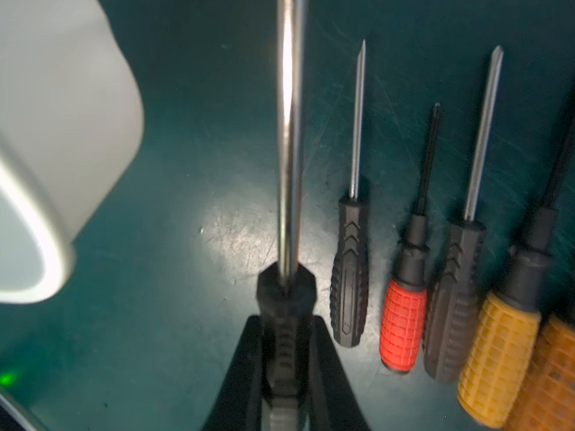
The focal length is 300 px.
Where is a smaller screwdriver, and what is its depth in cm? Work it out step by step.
Pixel: (349, 279)
Edges: (346, 346), (359, 53)
Size in pixels = √((359 − 346)² + (346 − 53)²) = 293 px
Real size ≈ 14.0 cm
Depth = focal length × real size ÷ size in pixels = 300 × 14.0 ÷ 293 = 14.3 cm
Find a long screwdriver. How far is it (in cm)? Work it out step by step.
Pixel: (404, 309)
Edges: (395, 371), (435, 103)
Size in pixels = √((435 − 395)² + (371 − 103)²) = 271 px
Real size ≈ 12.3 cm
Depth = focal length × real size ÷ size in pixels = 300 × 12.3 ÷ 271 = 13.6 cm
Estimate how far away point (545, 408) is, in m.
0.123
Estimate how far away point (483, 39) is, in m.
0.129
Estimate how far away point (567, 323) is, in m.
0.123
